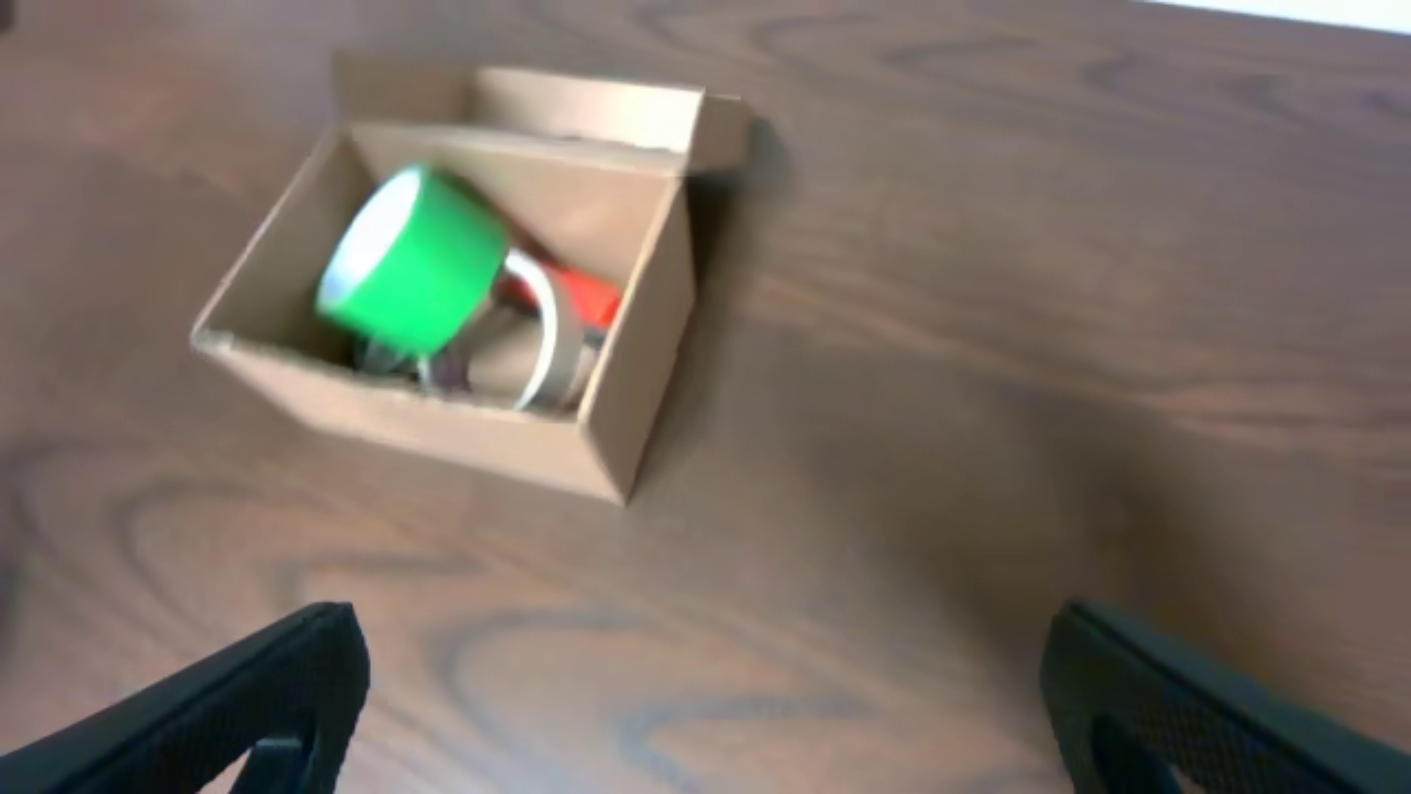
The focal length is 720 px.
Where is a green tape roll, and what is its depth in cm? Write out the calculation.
Location: (424, 245)
Edge pixels: (369, 337), (463, 195)
Span in pixels = √((463 - 369)² + (337 - 195)²) = 170 px
True span ≈ 8.4 cm
Distance from the camera = focal length · true span / span in pixels = 720 · 8.4 / 170 = 35.6 cm
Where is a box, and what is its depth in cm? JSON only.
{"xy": [576, 146], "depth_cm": 34.6}
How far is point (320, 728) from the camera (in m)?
0.086
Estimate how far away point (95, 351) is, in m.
0.440
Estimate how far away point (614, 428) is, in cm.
31.9
